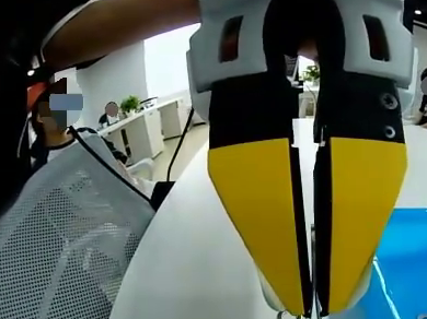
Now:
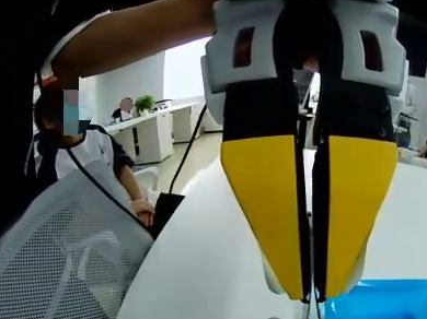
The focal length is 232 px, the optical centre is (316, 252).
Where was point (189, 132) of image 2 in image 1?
[179, 127]
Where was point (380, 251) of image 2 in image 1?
hidden
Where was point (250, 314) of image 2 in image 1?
hidden
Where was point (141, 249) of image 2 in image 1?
[143, 221]
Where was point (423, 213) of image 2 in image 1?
out of view
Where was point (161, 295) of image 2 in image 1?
[167, 260]
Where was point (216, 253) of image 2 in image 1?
[223, 212]
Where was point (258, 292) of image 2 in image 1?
hidden
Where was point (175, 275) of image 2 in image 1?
[181, 238]
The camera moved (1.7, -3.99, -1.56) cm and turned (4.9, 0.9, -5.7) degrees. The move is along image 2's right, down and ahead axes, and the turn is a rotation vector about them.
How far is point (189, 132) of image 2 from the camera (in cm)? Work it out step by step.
Same point in image 1: (179, 127)
Lens distortion: too large to triangulate
Depth: about 315.6 cm
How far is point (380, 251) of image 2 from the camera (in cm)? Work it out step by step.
Same point in image 1: hidden, so can't triangulate
Depth: about 33.2 cm
